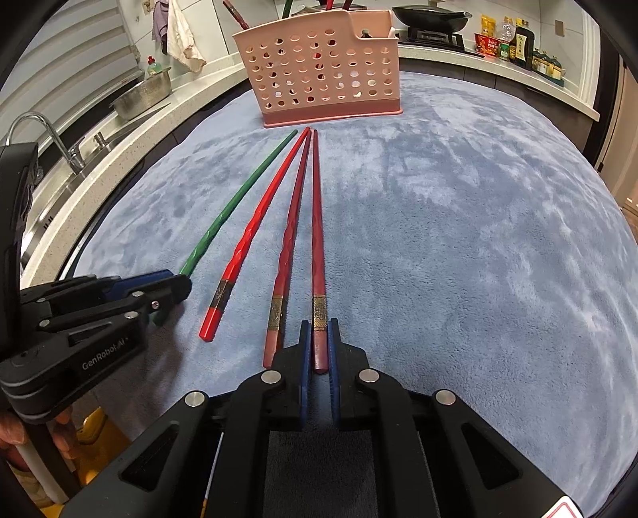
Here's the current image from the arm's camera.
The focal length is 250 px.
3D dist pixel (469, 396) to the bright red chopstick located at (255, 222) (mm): 170
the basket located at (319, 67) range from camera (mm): 211
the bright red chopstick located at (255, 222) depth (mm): 172
